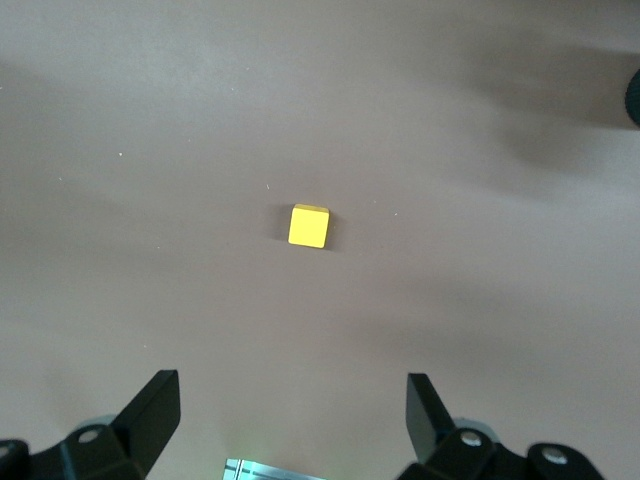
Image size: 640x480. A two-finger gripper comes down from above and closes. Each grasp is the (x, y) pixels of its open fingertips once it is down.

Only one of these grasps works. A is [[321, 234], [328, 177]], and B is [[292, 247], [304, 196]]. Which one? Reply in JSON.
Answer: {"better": "B", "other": "finger_hits_object"}

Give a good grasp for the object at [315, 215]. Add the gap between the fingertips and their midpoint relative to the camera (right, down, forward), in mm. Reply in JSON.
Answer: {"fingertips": [[285, 220], [334, 227]], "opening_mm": 70, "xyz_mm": [-18, -25, 556]}

